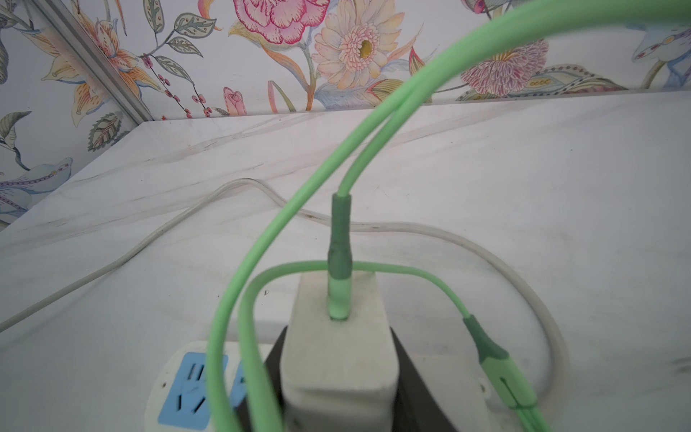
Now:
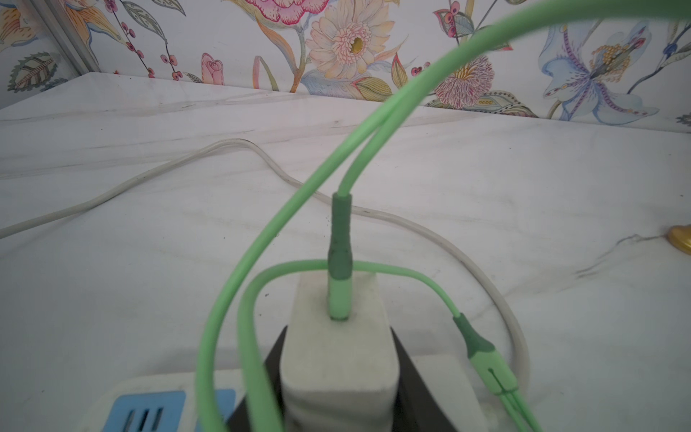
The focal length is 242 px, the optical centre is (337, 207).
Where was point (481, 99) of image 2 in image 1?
[532, 79]
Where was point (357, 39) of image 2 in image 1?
[365, 42]
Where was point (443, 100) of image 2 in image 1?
[480, 90]
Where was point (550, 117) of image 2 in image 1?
[647, 85]
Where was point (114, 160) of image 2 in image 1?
[146, 211]
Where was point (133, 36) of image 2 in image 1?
[168, 84]
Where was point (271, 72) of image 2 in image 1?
[285, 94]
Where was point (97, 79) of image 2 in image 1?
[147, 128]
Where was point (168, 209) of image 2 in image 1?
[177, 263]
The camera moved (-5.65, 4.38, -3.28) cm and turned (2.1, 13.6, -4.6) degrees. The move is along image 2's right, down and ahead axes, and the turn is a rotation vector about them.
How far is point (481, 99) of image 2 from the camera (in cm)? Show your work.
Match in image 1: (532, 79)
Lens distortion: small, but non-square pixels can throw off triangulation
Depth ≈ 39.5 cm
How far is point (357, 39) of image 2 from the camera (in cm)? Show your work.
Match in image 1: (365, 42)
Lens distortion: small, but non-square pixels can throw off triangulation
Depth ≈ 37.0 cm
